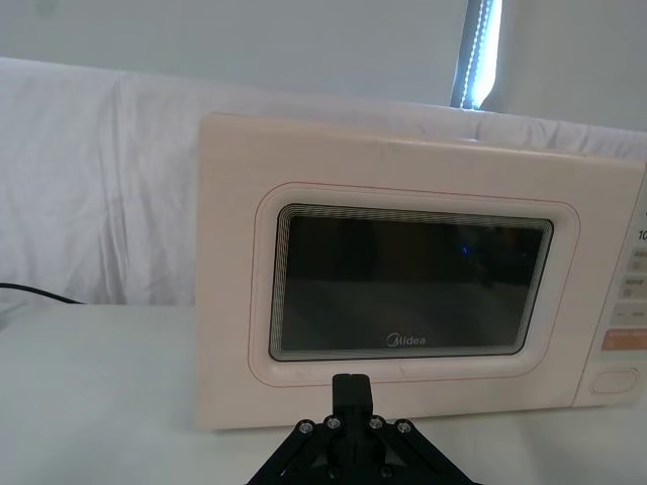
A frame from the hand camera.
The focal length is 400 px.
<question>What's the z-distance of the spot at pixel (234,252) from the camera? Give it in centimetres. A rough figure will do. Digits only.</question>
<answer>28</answer>
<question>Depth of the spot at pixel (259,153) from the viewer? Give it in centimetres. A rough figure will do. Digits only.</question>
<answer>26</answer>
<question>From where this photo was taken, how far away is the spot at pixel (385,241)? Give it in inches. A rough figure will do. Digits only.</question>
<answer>12</answer>
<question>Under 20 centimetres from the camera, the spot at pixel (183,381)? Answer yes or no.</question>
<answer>no</answer>
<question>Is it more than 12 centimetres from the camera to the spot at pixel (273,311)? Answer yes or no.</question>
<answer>yes</answer>
